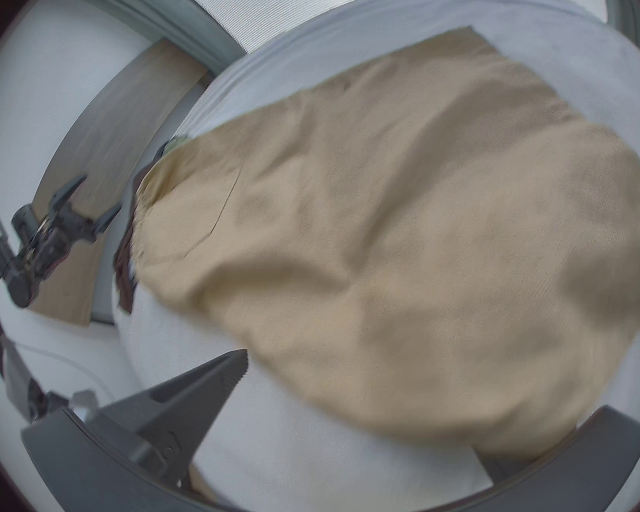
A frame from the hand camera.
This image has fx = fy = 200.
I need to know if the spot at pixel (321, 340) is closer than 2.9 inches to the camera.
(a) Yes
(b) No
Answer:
b
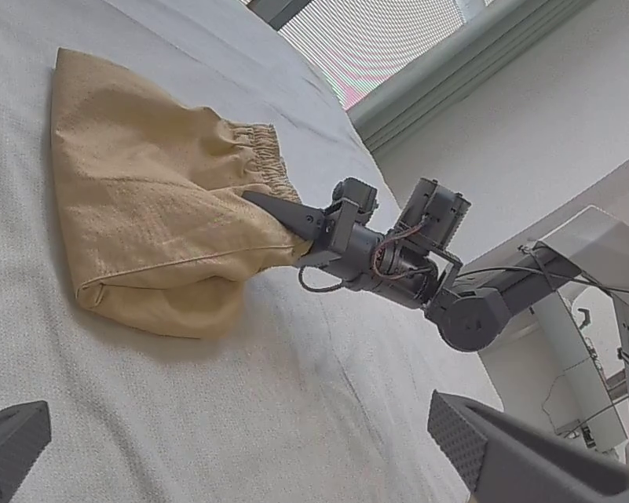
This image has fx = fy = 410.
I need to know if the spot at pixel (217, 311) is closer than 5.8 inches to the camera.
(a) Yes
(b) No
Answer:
b
